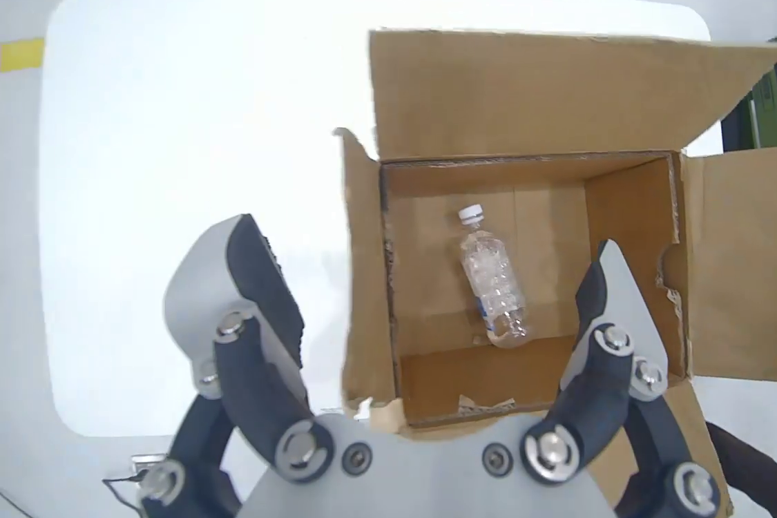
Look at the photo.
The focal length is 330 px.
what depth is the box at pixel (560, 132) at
27.8 centimeters

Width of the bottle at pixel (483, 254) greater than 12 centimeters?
no

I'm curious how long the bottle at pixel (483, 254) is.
18.4 centimeters

